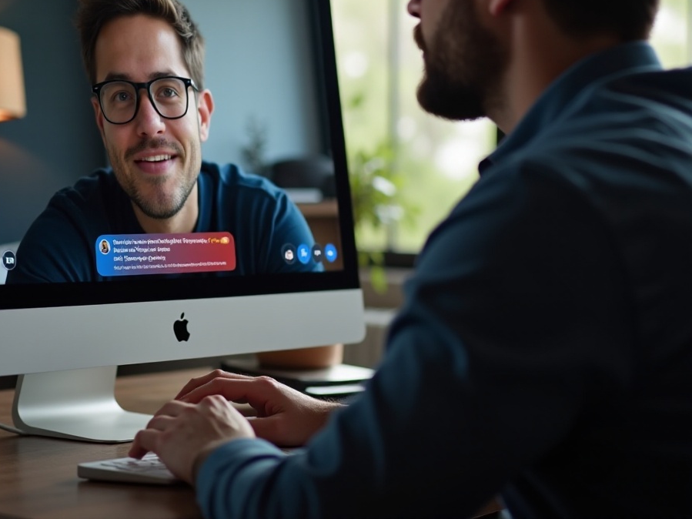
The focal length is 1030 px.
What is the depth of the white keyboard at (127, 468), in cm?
101.1
